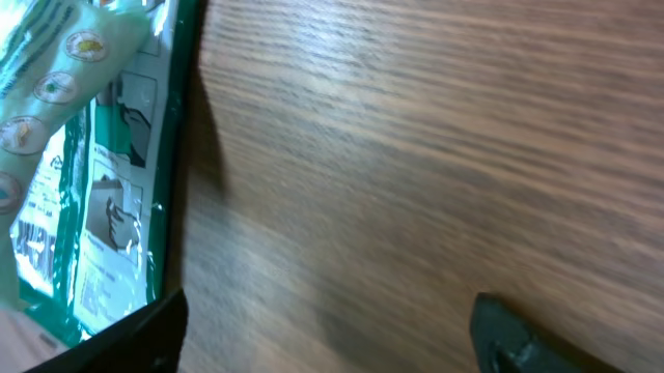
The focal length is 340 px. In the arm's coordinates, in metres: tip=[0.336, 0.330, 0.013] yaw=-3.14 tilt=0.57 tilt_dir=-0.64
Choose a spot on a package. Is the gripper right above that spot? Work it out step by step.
Package: pixel (90, 224)
Where the gripper would land: (359, 280)
Offset right in the image ≈ -0.147 m
Offset up in the image ≈ 0.006 m
Image right, in the arm's axes = (cos(yaw), sin(yaw)) = (cos(-3.14), sin(-3.14)) = (-1.000, -0.002)
Image up, in the arm's axes = (-sin(yaw), cos(yaw)) = (0.002, -1.000)
Move = offset right · image right + offset up · image up = -0.147 · (-1.000, -0.002) + 0.006 · (0.002, -1.000) = (0.147, -0.006) m
Goal = tip + move = (0.336, 0.330) + (0.147, -0.006) = (0.483, 0.324) m
Length of the move = √(0.147² + (-0.006)²) = 0.147 m
Lined up (within 0.02 m)? 0.147 ≥ 0.02, so no
